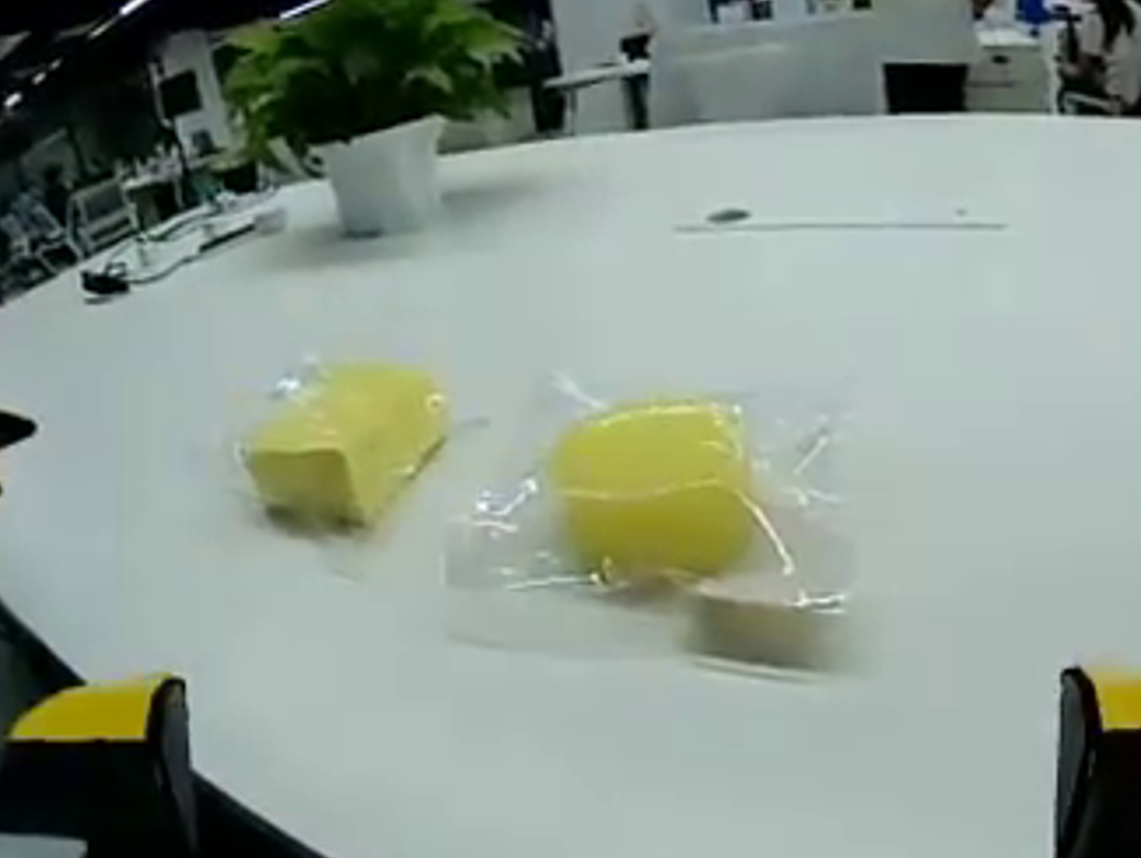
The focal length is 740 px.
> Is the width of the yellow silicone block located at (656, 478) under 3.4 cm? Format: JSON
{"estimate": false}
> In the frame, which way do you look from the potted plant located at (351, 82) to find the yellow silicone block located at (656, 478): down or up? Format: JSON
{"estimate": "down"}
> Is the yellow silicone block located at (656, 478) to the left or right of the potted plant located at (351, 82) in the image? Format: JSON
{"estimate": "right"}
> Which is it for the yellow silicone block located at (656, 478) to reach the potted plant located at (351, 82): farther from the camera, or closer to it? Format: JSON
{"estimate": "farther"}
